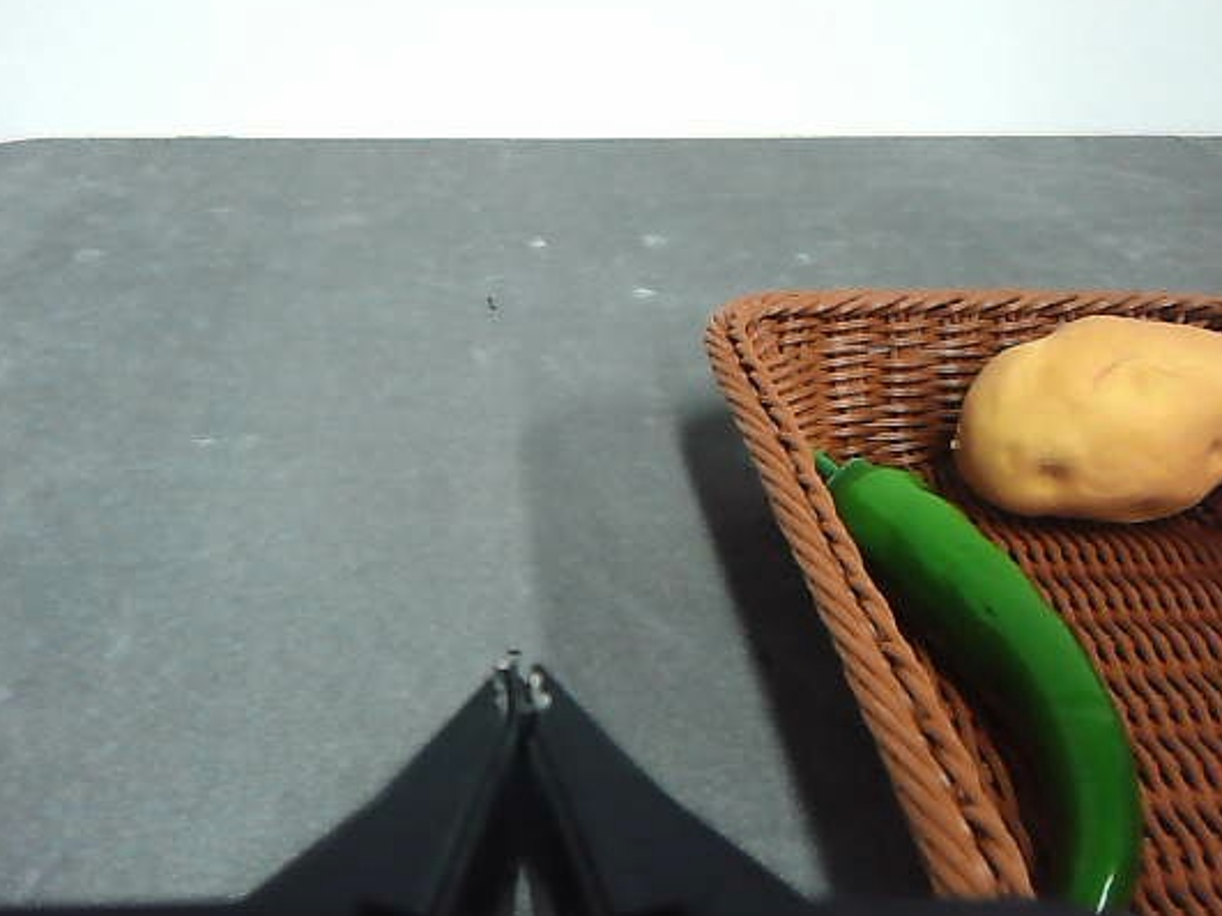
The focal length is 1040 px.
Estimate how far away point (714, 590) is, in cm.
32.8
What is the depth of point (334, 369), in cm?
44.1
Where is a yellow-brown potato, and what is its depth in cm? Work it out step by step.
Position in the image: (1110, 417)
Endpoints: (1096, 316), (1096, 516)
Size in the image = 516 - 316 = 200 px
Actual size: about 6.3 cm
Distance = focal length * actual size / size in the image = 1040 * 6.3 / 200 = 32.8 cm
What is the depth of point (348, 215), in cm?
59.5
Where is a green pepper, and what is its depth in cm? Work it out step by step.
Position in the image: (951, 581)
Endpoints: (896, 470), (1134, 880)
Size in the image = sqrt((1134 - 896)^2 + (880 - 470)^2) = 474 px
Actual size: about 12.6 cm
Distance = focal length * actual size / size in the image = 1040 * 12.6 / 474 = 27.6 cm
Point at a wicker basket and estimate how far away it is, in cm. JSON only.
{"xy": [850, 371], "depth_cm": 36.8}
